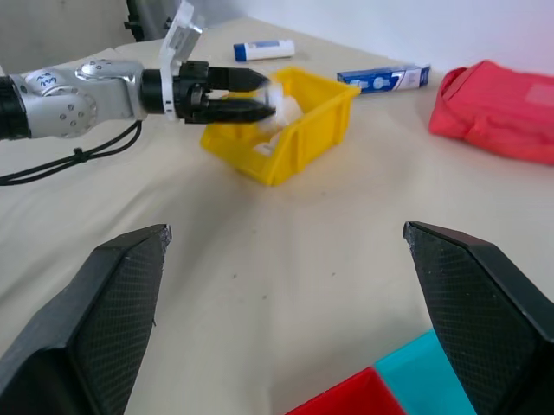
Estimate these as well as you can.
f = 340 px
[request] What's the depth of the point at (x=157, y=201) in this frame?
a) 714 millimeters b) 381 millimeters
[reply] b) 381 millimeters
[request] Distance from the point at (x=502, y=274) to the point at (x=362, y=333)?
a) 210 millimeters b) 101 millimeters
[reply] a) 210 millimeters
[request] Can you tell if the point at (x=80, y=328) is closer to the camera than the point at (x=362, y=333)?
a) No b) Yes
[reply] b) Yes
